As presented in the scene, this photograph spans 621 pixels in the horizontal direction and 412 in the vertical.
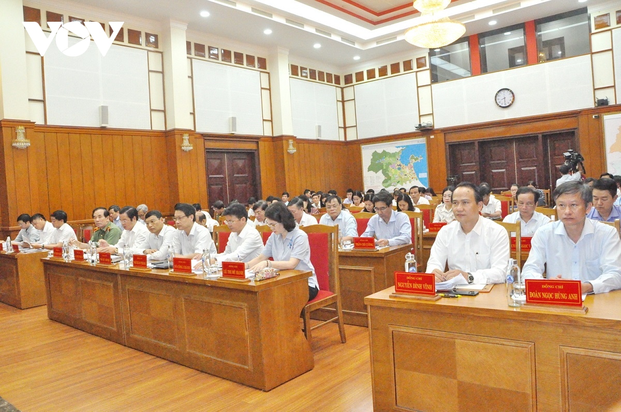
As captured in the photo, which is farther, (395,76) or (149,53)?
(395,76)

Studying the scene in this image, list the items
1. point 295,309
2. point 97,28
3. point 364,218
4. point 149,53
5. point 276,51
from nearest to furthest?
point 295,309 → point 364,218 → point 97,28 → point 149,53 → point 276,51

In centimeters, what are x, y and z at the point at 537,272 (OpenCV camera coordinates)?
(124, 36, 246)

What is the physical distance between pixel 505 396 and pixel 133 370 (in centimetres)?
268

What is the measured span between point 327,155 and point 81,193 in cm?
673

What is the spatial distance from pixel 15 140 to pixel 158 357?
209 inches

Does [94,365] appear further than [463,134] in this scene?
No

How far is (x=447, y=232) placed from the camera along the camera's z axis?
2.84 metres

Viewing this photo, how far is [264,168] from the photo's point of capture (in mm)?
11180

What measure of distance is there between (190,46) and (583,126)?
28.6 feet

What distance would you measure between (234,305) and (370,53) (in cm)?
1057

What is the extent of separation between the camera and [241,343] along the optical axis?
294 cm

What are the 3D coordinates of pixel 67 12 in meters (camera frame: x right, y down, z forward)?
(-4.22, -3.37, 7.81)

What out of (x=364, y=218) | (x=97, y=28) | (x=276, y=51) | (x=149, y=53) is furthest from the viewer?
(x=276, y=51)

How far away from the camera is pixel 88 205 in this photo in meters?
8.17

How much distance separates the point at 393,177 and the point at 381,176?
0.36m

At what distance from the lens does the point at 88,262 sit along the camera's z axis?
14.4 ft

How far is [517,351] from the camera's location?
1881 mm

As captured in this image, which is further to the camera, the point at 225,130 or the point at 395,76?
the point at 395,76

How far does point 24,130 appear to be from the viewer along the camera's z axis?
7.10 m

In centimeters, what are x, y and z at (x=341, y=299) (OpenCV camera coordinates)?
(28, 86, 416)

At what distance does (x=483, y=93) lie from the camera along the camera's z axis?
1108 cm

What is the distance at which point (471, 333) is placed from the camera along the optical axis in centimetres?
199
